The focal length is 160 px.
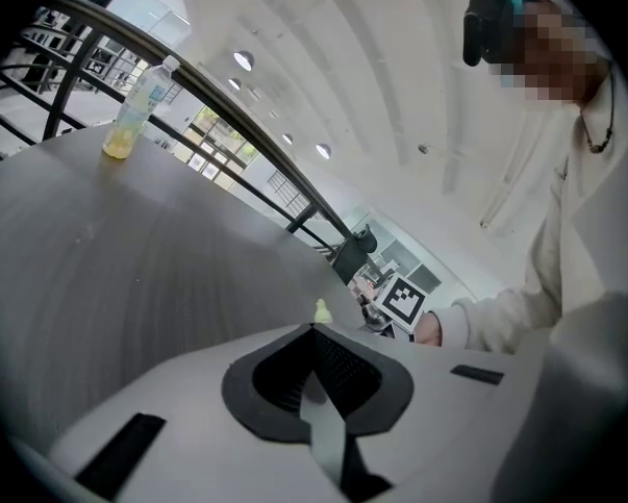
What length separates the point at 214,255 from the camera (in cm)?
26.3

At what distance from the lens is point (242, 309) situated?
229 millimetres

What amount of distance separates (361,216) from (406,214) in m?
2.220

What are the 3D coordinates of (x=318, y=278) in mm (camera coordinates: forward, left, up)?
(642, -17, -112)

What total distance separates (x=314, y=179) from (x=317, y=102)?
2.760 m

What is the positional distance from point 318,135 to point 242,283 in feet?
22.575

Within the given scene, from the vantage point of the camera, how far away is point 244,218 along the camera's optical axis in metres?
0.502

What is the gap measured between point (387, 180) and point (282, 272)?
15.357ft

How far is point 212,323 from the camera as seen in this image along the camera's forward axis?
0.172 m

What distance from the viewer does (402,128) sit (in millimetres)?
2666

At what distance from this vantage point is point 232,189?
22.178 feet

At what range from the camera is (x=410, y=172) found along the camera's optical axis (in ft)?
11.962

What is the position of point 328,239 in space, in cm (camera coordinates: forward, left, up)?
(374.8, -35.0, 30.1)

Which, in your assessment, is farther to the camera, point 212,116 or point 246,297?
point 212,116

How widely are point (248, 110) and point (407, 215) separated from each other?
6867mm

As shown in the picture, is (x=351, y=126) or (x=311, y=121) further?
(x=311, y=121)

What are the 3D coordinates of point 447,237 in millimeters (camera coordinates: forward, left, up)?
(2826, -2909, 274)

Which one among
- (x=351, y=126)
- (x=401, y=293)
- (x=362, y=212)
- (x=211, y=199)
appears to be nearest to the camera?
(x=401, y=293)

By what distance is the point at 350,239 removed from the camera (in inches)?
45.67

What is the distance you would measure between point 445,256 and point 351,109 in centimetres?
428.4

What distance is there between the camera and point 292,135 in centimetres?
600.7

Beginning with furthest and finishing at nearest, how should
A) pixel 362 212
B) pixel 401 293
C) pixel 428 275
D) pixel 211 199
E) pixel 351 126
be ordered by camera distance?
1. pixel 362 212
2. pixel 428 275
3. pixel 351 126
4. pixel 211 199
5. pixel 401 293

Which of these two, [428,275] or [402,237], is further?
[402,237]
